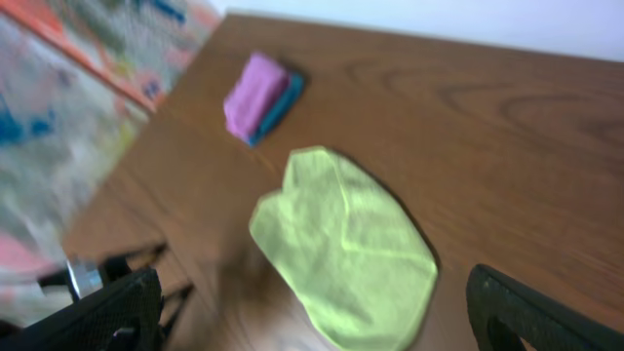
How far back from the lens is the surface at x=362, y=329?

About 422 mm.

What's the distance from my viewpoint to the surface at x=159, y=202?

About 713 mm.

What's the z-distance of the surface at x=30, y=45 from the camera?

About 823 mm.

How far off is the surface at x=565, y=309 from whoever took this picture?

About 66 mm.

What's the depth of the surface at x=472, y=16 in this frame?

About 501 mm.

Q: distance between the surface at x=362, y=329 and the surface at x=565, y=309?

About 398 mm.

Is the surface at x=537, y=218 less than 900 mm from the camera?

Yes.

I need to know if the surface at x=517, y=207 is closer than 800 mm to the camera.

Yes.

